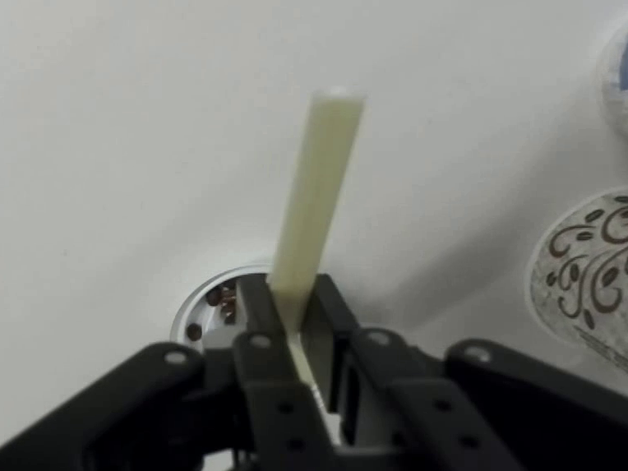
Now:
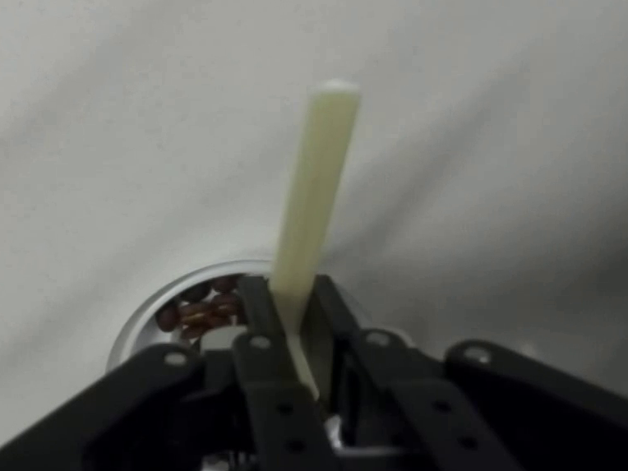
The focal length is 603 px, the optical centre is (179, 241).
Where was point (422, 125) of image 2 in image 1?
[344, 264]
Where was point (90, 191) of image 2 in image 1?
[143, 297]
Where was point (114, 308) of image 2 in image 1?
hidden
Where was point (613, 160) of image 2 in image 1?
[470, 286]
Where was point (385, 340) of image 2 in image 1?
on the gripper
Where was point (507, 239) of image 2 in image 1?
[405, 331]
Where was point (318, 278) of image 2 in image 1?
on the gripper
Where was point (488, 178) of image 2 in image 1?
[389, 295]
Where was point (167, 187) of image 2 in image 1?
[188, 297]
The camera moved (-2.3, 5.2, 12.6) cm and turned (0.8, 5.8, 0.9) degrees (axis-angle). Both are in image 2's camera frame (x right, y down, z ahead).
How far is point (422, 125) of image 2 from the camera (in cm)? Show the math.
In image 1: (344, 264)
Lens distortion: small
Corrected for the turn = (344, 264) rotated by (-0.8, -5.8, -0.9) degrees = (280, 270)
Parallax in y = 270 - 125 = 145 px
Pixels from centre = 270 - 241 = 29 px
Depth = (focal length · move down - pixels from centre · move ahead) / parallax = (603 · 5.2 - 29 · 12.6) / 145 = (3135.6 - 365.4) / 145 = 2770.2 / 145 = 19.1 cm
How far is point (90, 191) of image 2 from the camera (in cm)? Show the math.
In image 1: (143, 297)
Lens distortion: small
Corrected for the turn = (143, 297) rotated by (-0.8, -5.8, -0.9) degrees = (82, 307)
Parallax in y = 307 - 191 = 116 px
Pixels from centre = 307 - 241 = 66 px
Depth = (focal length · move down - pixels from centre · move ahead) / parallax = (603 · 5.2 - 66 · 12.6) / 116 = (3135.6 - 831.6) / 116 = 2304 / 116 = 19.9 cm
